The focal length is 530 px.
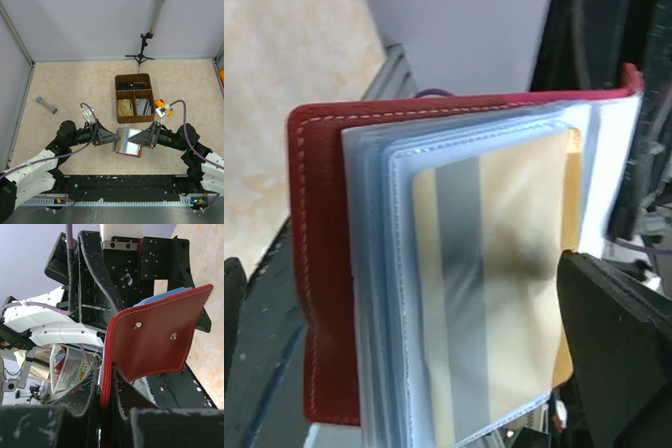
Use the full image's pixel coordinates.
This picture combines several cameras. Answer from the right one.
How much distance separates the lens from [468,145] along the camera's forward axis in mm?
124

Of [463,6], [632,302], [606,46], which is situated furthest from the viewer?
[463,6]

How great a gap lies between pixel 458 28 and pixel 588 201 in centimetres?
64.3

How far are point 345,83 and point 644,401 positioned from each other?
0.526m

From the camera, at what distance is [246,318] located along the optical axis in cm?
35.5

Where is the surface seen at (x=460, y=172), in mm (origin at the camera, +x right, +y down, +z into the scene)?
(2, -12, 124)

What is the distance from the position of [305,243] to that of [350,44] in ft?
1.747

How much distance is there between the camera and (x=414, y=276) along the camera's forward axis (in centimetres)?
12.3

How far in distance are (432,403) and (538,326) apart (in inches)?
1.49

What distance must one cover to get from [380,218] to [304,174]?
0.020 metres

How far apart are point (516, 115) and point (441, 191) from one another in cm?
2.9

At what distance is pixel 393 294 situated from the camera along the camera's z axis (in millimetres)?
121

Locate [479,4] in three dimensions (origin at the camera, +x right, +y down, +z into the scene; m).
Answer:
(0.042, -0.302, 0.720)

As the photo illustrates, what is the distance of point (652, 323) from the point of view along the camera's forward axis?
102 mm

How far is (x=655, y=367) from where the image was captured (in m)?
0.097

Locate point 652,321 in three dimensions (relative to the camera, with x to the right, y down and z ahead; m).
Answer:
(0.038, 0.018, 0.103)

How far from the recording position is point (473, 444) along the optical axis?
0.798 meters

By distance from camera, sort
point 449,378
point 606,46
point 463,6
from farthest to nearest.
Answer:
point 463,6 → point 606,46 → point 449,378

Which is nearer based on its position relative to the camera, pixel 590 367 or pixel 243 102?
pixel 590 367

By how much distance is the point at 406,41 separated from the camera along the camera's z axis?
0.765 m

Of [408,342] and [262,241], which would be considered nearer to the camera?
[408,342]

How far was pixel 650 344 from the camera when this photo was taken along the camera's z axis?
3.88 inches
